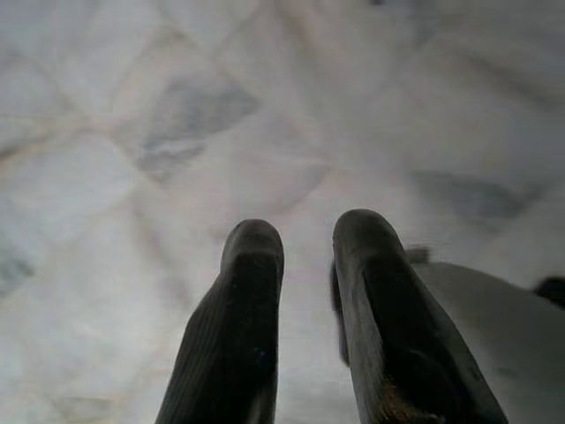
<question>distance from camera to the spot at pixel (127, 34), in millimetres? Answer in a sentence.</question>
<answer>The spot at pixel (127, 34) sits about 772 millimeters away.</answer>
<question>Are the camera and the spot at pixel (194, 118) separated by more than 400 millimeters?</question>
<answer>Yes</answer>
<question>Estimate the distance from the camera to the spot at pixel (140, 179). Report lengths in millimetres. Answer in a sentence.</question>
<answer>The spot at pixel (140, 179) sits about 686 millimeters away.</answer>
<question>For this image, determine the depth of the spot at pixel (217, 100). Report lengths in millimetres. Answer in a sentence.</question>
<answer>The depth is 654 millimeters.</answer>
<question>How far does the spot at pixel (231, 97) lie from the point of view of this shot, in millimetres? Tell me briefly.</question>
<answer>Close to 649 millimeters.</answer>
